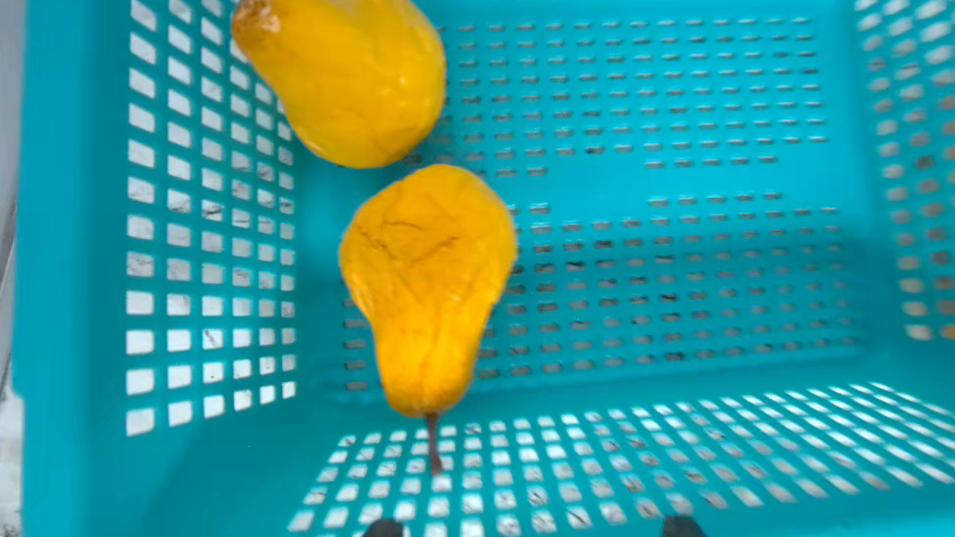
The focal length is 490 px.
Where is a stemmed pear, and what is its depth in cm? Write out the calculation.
Location: (430, 271)
Edges: (346, 285), (482, 332)
Apparent span = √((482 − 346)² + (332 − 285)²) = 144 px
Actual span ≈ 5.2 cm
Depth = focal length × actual span / apparent span = 490 × 5.2 / 144 = 17.7 cm
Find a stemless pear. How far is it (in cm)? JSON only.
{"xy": [346, 76], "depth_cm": 17.7}
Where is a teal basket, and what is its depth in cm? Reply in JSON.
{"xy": [63, 271], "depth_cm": 12.2}
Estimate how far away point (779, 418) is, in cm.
19.6
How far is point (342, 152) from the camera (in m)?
0.198
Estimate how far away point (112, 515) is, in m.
0.128
